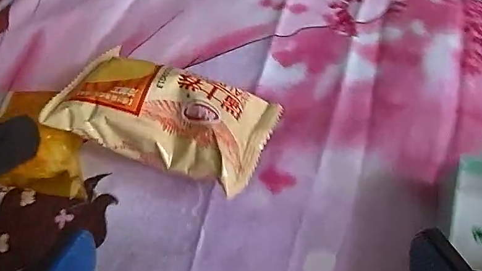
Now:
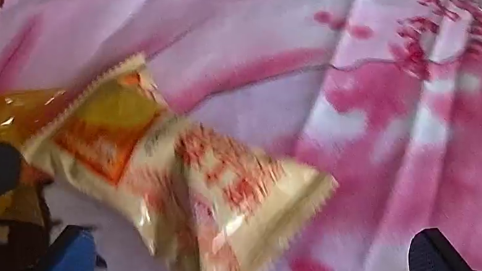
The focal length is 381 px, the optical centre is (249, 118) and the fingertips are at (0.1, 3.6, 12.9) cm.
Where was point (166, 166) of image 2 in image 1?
[173, 95]
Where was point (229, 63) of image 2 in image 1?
[198, 44]
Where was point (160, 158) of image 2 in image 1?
[168, 89]
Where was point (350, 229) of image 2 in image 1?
[303, 146]
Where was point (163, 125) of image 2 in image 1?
[165, 71]
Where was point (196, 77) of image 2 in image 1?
[174, 56]
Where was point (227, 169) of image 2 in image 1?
[220, 92]
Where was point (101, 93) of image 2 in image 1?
[106, 65]
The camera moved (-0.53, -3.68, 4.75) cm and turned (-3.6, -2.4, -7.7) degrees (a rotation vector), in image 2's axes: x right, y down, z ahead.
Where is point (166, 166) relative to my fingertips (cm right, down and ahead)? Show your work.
Match in image 1: (173, 95)
Lens distortion: small
Corrected for the turn = (173, 95) rotated by (3.6, 2.4, 7.7) degrees = (194, 62)
Disparity in y = 62 - 166 = -104 px
Pixels from centre = 62 - 118 = -56 px
Depth = (focal length * move down - pixels from centre * move ahead) / disparity = (381 * (-3.68) - (-56) * 4.75) / (-104) = (-1402.08 - (-266)) / (-104) = -1136.08 / (-104) = 10.9 cm
Right of the camera = (x - centre x) * depth / focal length = (166 - 249) * 10.9 / 381 = -2.4 cm
Down from the camera = (y - centre y) * depth / focal length = (166 - 118) * 10.9 / 381 = 1.4 cm
Offset = (right, down, depth) - fingertips = (-2.4, 1.4, 10.9) - (0.1, 3.6, 12.9) = (-2.5, -2.2, -2.0) cm
Between the fingers? no
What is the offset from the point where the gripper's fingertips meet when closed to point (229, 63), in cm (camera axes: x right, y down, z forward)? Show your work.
Match in image 1: (198, 44)
Lens distortion: small
Corrected for the turn = (198, 44) rotated by (3.6, 2.4, 7.7) degrees = (226, 14)
Disparity in y = 14 - 63 = -49 px
Pixels from centre = 14 - 118 = -104 px
Depth = (focal length * move down - pixels from centre * move ahead) / disparity = (381 * (-3.68) - (-104) * 4.75) / (-49) = (-1402.08 - (-494)) / (-49) = -908.08 / (-49) = 18.5 cm
Right of the camera = (x - centre x) * depth / focal length = (229 - 249) * 18.5 / 381 = -1.0 cm
Down from the camera = (y - centre y) * depth / focal length = (63 - 118) * 18.5 / 381 = -2.7 cm
Offset = (right, down, depth) - fingertips = (-1.0, -2.7, 18.5) - (0.1, 3.6, 12.9) = (-1.1, -6.3, 5.6) cm
Between the fingers? no
